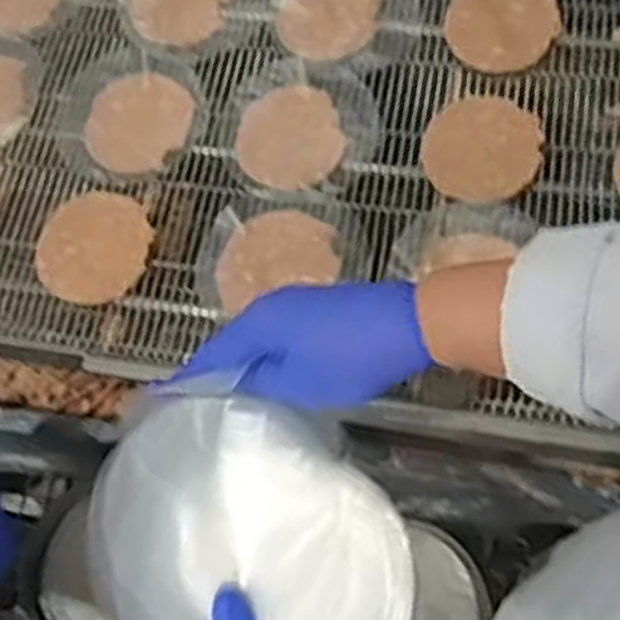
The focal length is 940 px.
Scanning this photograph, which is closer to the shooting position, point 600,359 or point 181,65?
point 600,359

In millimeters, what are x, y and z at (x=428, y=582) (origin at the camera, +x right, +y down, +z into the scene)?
(97, 221, 800)

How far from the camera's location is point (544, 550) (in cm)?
85.4

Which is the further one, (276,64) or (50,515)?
(50,515)

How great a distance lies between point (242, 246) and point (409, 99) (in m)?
0.173

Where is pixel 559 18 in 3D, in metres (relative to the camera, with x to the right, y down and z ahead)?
(0.194, -0.228, 0.715)

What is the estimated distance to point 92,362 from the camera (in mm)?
664

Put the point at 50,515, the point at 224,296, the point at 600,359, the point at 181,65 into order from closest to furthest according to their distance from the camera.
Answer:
the point at 600,359
the point at 224,296
the point at 181,65
the point at 50,515

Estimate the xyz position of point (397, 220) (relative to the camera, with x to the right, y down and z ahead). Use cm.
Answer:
(6.3, -6.5, 67.5)

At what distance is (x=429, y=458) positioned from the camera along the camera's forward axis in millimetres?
769

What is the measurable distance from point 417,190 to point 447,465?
0.229 m

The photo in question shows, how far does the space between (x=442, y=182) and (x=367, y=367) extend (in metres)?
0.252

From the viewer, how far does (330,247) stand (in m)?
0.669

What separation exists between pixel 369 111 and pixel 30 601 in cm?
49.7

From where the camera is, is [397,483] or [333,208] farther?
[397,483]

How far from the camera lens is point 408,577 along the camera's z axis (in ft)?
1.576

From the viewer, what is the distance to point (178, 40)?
0.746m

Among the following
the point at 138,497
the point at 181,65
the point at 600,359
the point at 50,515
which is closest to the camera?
the point at 600,359

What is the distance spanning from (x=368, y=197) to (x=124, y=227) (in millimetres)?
181

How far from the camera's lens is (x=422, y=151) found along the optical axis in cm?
69.4

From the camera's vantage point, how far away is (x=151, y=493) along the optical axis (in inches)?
19.89

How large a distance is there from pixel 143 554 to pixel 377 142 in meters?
0.350

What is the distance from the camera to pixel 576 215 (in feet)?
2.178
